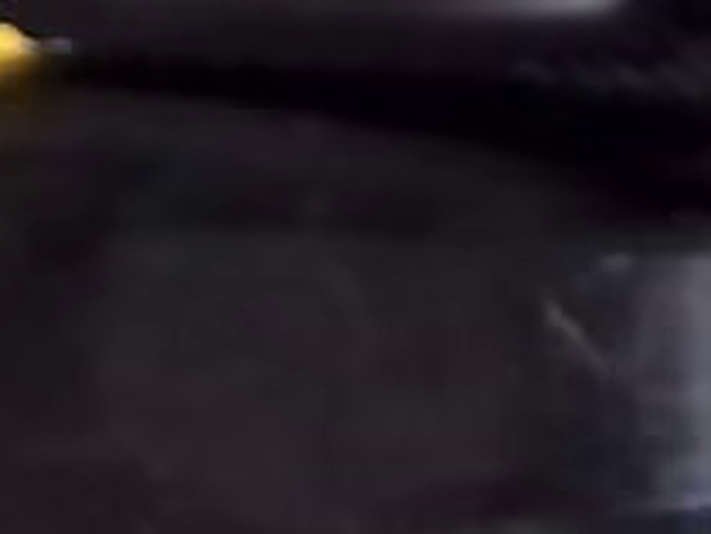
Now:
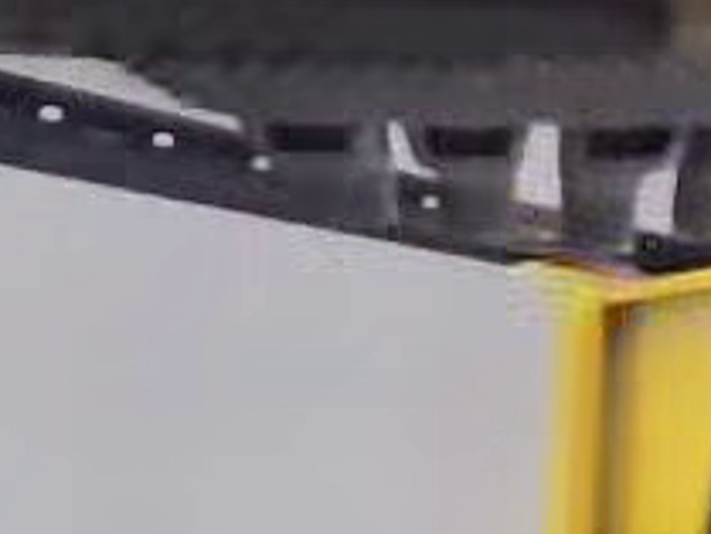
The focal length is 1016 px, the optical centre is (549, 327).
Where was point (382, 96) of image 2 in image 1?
moved
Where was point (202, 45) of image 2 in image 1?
on the gripper
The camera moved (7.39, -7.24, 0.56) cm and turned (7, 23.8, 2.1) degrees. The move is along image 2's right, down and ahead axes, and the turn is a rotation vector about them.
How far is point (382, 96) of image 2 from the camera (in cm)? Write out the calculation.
Match in image 1: it moved, so can't triangulate
Depth by eye ≈ 8.0 cm
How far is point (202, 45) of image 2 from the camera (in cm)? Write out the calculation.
Match in image 1: it moves with the camera, so can't triangulate
Depth by eye ≈ 7.1 cm
